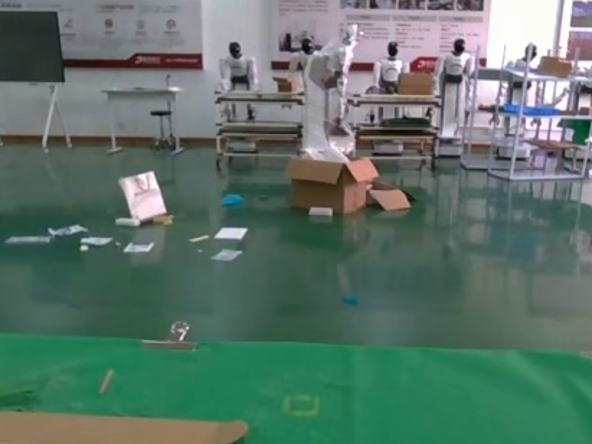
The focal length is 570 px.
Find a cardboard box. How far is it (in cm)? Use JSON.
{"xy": [323, 183], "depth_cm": 462.4}
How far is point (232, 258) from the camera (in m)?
3.850
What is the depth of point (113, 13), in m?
6.947
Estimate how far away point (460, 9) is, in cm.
689.7
